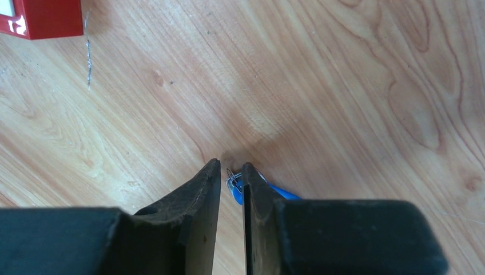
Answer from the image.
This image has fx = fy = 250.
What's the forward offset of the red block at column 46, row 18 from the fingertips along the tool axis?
3.1cm.
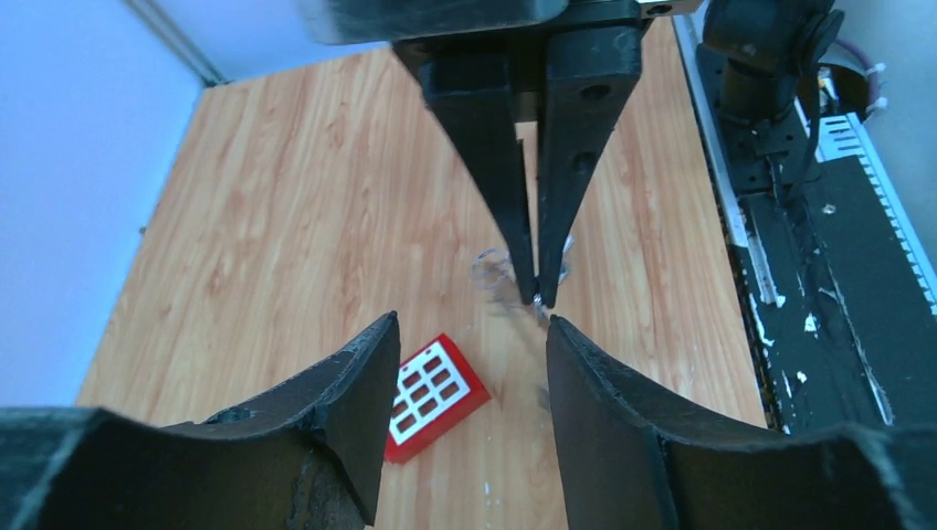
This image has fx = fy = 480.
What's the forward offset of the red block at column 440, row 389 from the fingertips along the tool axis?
9.1cm.
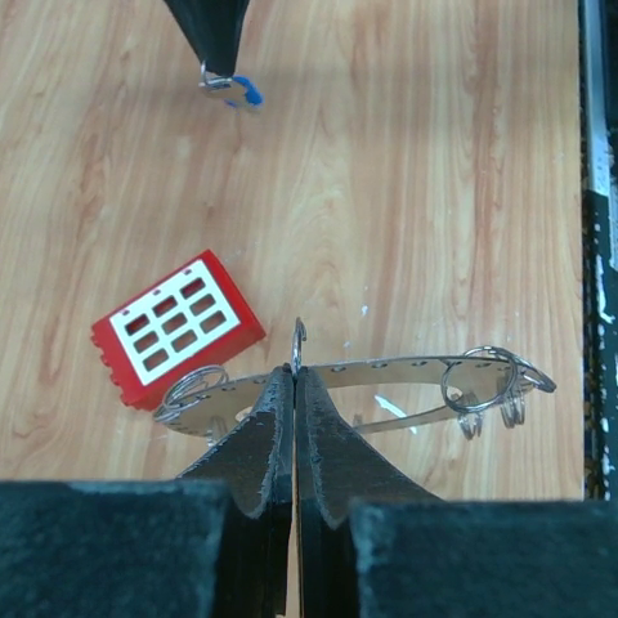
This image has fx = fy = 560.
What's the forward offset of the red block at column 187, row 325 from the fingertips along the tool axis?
13.8cm.
